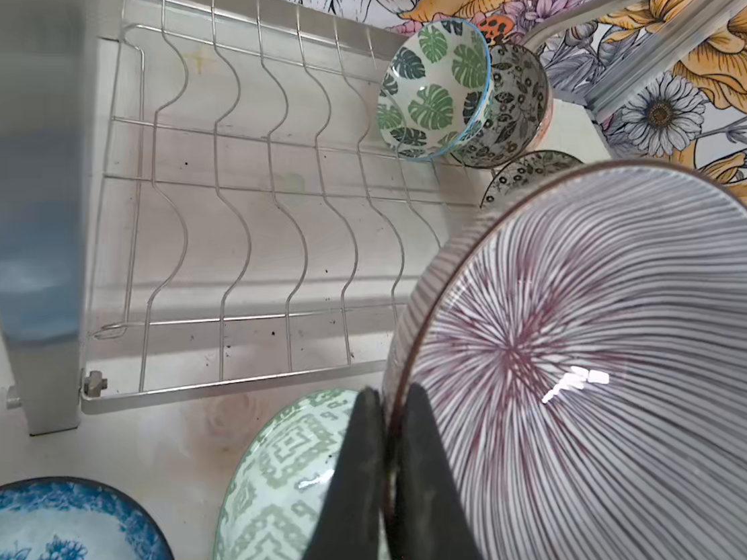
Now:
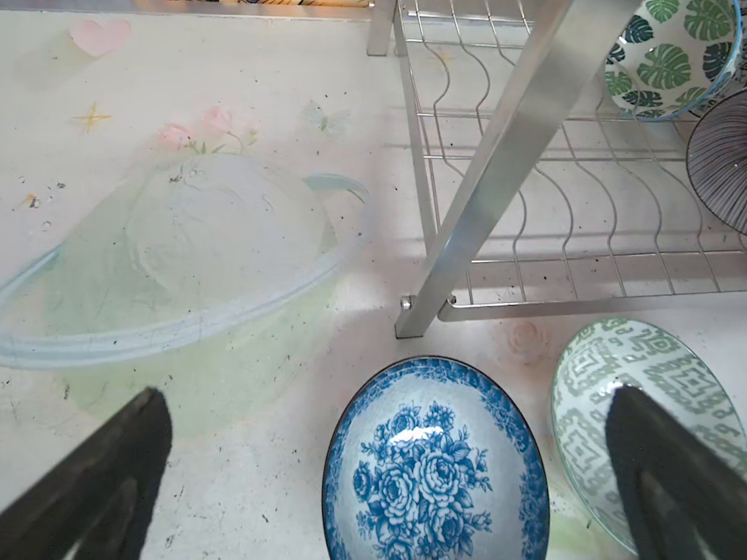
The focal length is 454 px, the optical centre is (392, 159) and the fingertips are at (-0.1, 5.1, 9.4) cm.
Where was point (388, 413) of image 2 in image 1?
out of view
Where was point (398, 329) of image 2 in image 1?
[32, 423]
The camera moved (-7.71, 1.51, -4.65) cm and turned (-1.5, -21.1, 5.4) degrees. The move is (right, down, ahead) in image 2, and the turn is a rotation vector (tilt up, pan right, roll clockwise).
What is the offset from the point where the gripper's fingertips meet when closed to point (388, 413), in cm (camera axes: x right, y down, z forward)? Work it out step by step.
Same point in image 1: out of view, so can't triangulate
Estimated depth ≈ 27.9 cm
Right of the camera ≈ -0.2 cm
Down from the camera ≈ 14.6 cm
Offset = (right, down, depth) - fingertips = (-0.2, 14.6, 27.9) - (-0.1, 5.1, 9.4) = (-0.1, 9.5, 18.5) cm
Between the fingers? no
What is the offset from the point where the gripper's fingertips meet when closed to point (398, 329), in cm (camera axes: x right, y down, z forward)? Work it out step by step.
Same point in image 1: (32, 423)
Lens distortion: small
With the camera's turn undone = (32, 423) rotated by (1.5, 21.1, -5.4) degrees = (273, 384)
Parallax in x = 273 - 398 = -125 px
Pixels from centre = 273 - 392 = -119 px
Depth = (focal length × move right - pixels from centre × move ahead) / parallax = (454 × (-7.71) - (-119) × (-4.65)) / (-125) = (-3500.34 - 553.35) / (-125) = -4053.69 / (-125) = 32.4 cm
Right of the camera ≈ 0.5 cm
Down from the camera ≈ 11.4 cm
Offset = (right, down, depth) - fingertips = (0.5, 11.4, 32.4) - (-0.1, 5.1, 9.4) = (0.6, 6.3, 23.0) cm
Between the fingers? no
